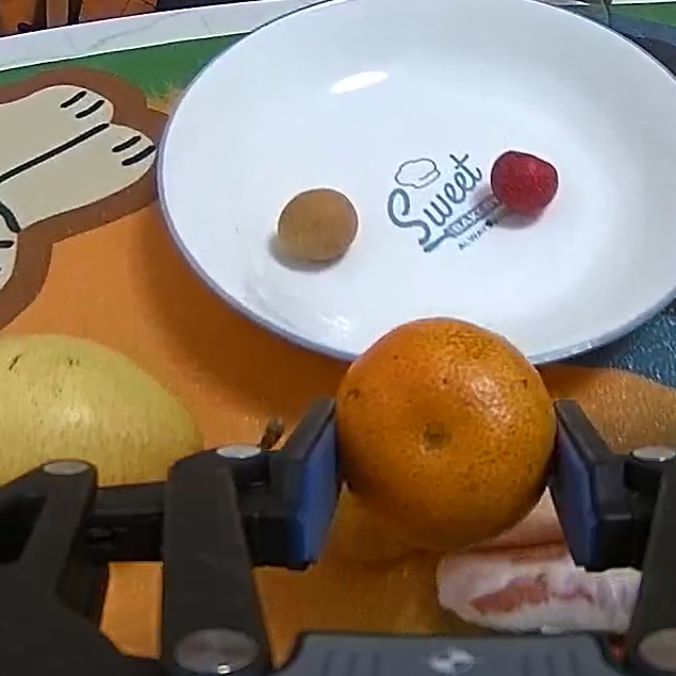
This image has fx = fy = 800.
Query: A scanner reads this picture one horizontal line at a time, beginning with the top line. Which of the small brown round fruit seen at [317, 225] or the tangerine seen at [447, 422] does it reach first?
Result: the small brown round fruit
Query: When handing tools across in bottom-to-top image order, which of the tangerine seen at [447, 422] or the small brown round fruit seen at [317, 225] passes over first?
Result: the tangerine
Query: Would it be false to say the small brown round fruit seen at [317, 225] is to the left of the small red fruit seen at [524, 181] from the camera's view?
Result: no
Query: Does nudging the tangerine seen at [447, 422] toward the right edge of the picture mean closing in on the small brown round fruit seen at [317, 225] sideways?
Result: no
